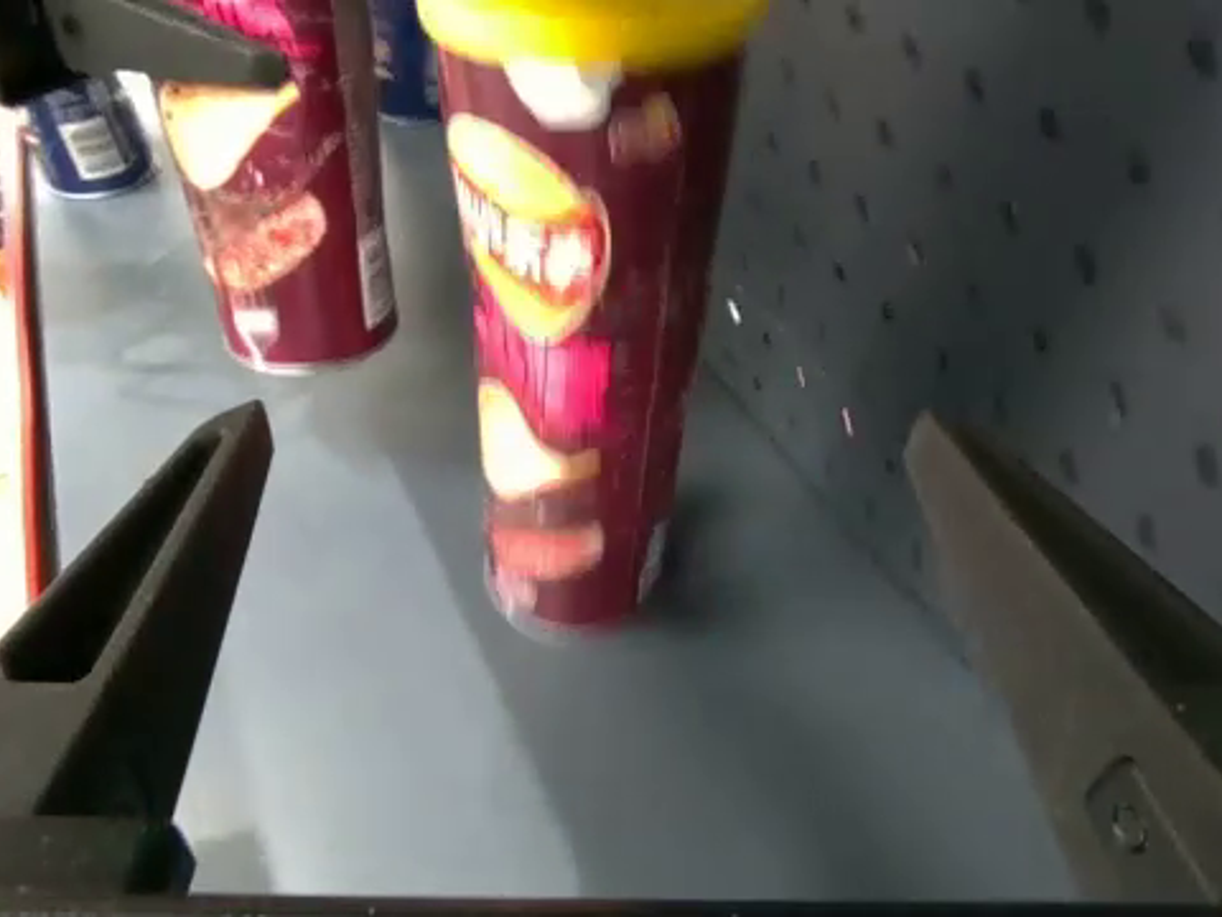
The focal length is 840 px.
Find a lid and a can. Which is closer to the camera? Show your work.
Lid: pixel (617, 42), depth ≈ 15.4 cm
Can: pixel (276, 149), depth ≈ 25.6 cm
Compare the depths: 15.4 < 25.6
Answer: lid
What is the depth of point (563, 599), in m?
0.290
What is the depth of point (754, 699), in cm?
30.6
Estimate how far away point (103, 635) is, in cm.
8.2
